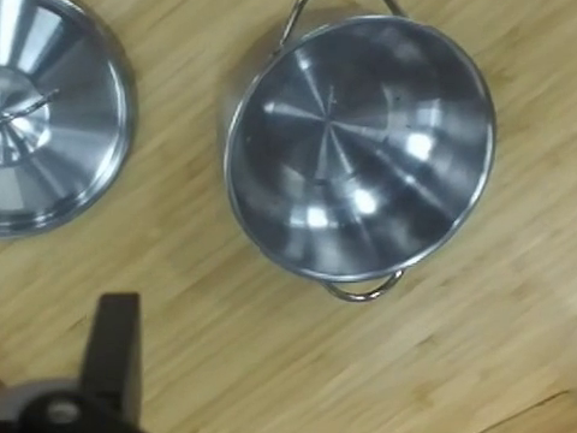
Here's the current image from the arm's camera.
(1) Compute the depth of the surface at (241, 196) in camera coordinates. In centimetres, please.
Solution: 38.3 centimetres
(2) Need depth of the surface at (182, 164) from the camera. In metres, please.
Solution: 0.421 metres
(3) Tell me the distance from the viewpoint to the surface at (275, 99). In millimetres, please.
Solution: 379 millimetres
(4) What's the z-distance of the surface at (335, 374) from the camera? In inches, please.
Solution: 19.5 inches
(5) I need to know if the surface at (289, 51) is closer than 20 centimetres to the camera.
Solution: no
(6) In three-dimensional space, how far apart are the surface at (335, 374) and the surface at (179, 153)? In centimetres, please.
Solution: 16.2 centimetres
